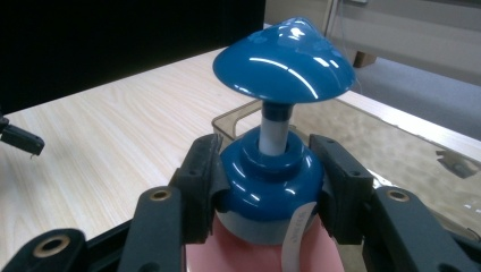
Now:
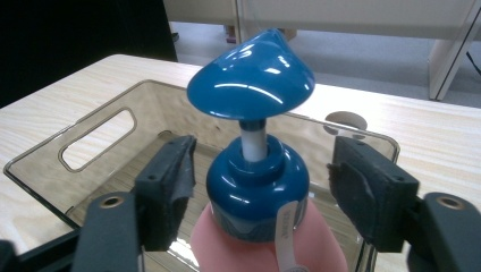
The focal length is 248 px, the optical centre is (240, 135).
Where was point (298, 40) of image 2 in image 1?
[376, 67]
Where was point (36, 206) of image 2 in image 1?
hidden
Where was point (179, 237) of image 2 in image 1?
hidden
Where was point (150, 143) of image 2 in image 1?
hidden
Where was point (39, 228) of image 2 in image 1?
hidden
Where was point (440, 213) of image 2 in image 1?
on the gripper
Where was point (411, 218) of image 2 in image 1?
on the gripper
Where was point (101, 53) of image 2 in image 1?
[199, 38]
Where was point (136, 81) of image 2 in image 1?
hidden
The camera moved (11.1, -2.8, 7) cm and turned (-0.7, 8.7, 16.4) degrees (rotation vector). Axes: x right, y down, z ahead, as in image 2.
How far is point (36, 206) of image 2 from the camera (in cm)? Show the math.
Match in image 1: hidden, so can't triangulate
Estimated depth ≈ 25.9 cm
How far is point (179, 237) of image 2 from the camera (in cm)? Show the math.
Match in image 1: hidden, so can't triangulate
Estimated depth ≈ 21.6 cm
